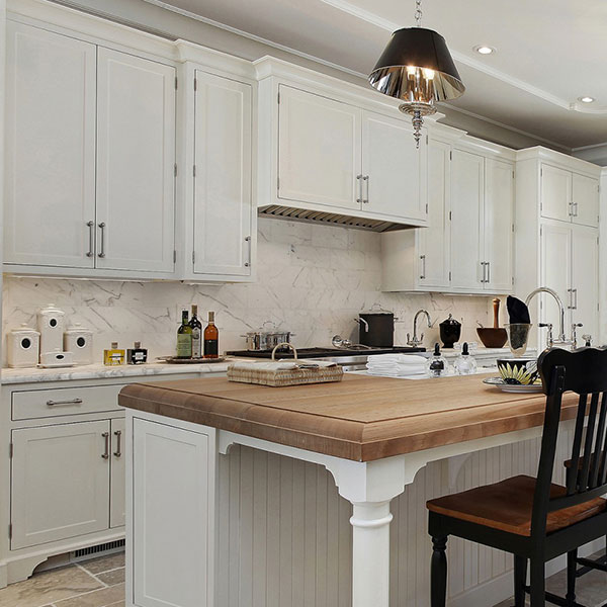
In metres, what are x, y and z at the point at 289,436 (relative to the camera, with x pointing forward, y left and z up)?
(1.52, 0.03, -0.31)

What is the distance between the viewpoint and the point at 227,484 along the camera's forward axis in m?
1.82

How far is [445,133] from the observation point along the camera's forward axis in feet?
16.7

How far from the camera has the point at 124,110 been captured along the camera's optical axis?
3377mm

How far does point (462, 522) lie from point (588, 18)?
3.37 meters

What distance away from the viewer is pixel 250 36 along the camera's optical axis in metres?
4.14

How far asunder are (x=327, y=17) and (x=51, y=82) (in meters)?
1.66

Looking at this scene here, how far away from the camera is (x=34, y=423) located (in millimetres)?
2881

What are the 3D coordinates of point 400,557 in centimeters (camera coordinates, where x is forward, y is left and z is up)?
(221, -33, -86)

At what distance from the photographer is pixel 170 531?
6.44 feet

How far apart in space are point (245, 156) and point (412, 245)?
1.62 metres

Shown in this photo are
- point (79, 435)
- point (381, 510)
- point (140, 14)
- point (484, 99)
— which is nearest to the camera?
point (381, 510)

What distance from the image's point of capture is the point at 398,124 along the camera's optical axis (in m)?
4.62

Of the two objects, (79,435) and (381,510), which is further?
(79,435)

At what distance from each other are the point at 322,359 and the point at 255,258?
2.37 feet

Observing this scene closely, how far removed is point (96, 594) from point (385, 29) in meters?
3.46

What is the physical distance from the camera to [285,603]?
1.93 meters

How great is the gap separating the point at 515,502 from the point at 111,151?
2.53 m

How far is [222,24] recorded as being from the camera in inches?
157

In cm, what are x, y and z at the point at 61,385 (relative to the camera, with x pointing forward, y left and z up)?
(295, 109, -37)

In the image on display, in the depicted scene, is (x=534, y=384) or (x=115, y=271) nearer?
(x=534, y=384)

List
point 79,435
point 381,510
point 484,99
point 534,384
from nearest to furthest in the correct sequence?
point 381,510 < point 534,384 < point 79,435 < point 484,99

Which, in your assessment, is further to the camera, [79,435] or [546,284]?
[546,284]
